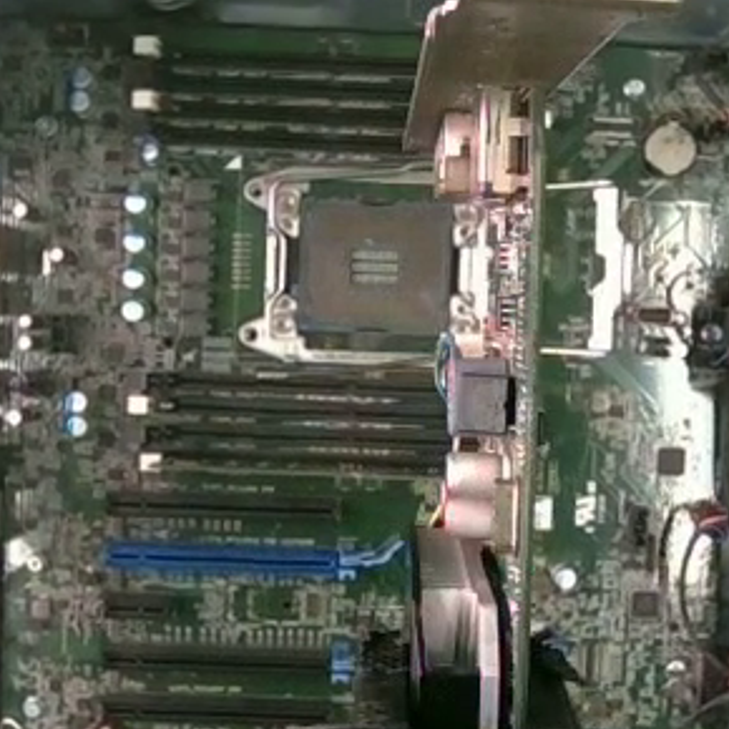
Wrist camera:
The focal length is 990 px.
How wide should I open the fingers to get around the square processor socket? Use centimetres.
5.8 centimetres
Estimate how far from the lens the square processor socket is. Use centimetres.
38.4 centimetres
